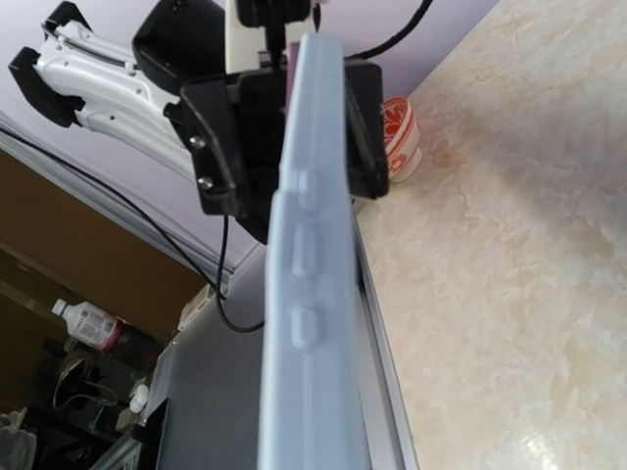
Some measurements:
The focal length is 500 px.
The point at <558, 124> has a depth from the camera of 39.4 cm.
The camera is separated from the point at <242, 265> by 85.2 cm.
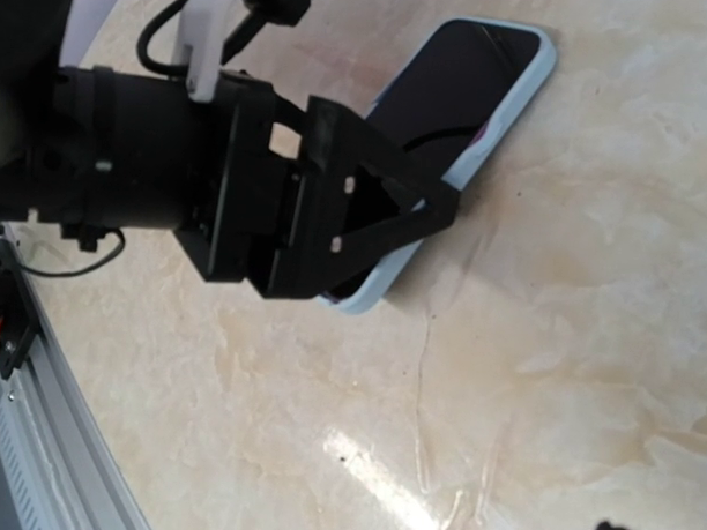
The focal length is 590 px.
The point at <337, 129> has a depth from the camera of 18.1 cm.
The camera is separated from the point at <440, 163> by 25.0 cm.
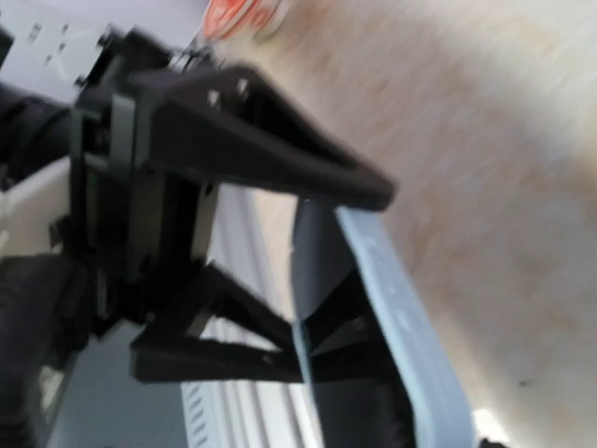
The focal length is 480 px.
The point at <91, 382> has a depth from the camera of 53.9 cm.
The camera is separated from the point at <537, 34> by 24.8 cm.
